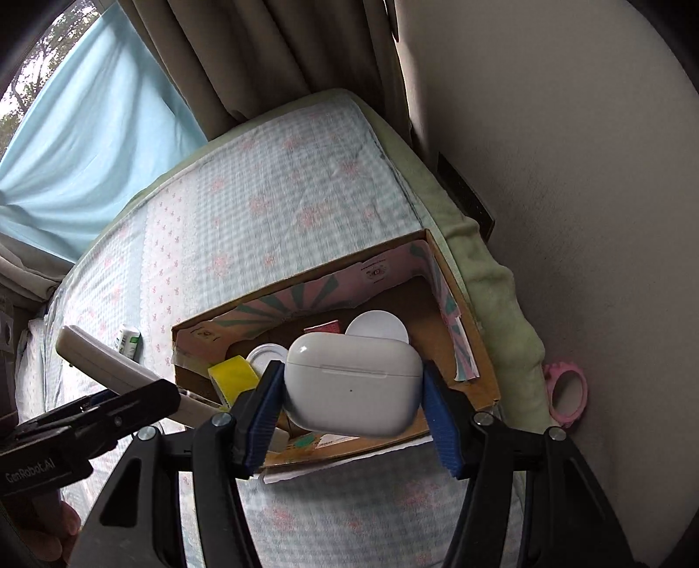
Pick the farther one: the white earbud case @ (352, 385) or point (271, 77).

Point (271, 77) sits farther back.

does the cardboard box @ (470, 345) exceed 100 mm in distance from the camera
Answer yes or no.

Yes

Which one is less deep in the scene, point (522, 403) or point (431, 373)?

Point (431, 373), by the look of it.

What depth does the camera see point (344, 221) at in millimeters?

I'd estimate 379 mm.

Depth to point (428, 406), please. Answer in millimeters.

Roughly 98 mm from the viewpoint.

